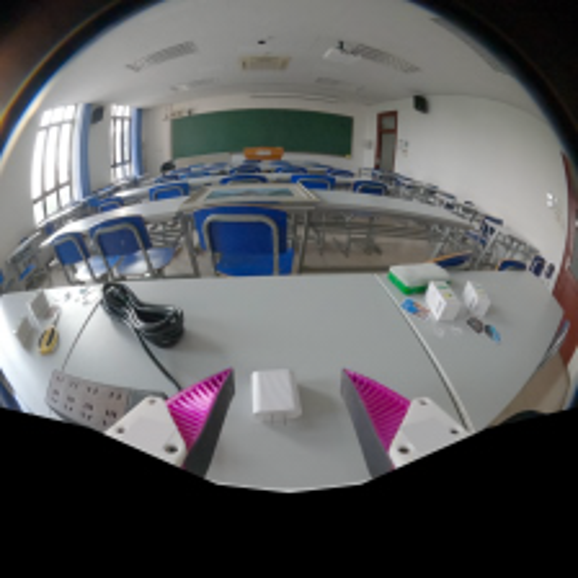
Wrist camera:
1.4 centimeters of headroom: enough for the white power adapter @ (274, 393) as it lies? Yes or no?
No
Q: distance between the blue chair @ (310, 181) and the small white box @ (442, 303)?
Approx. 160.1 centimeters
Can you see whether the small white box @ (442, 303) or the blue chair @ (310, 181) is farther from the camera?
The blue chair
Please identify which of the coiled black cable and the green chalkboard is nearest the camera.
The coiled black cable
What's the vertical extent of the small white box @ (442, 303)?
Approx. 4.7 centimeters
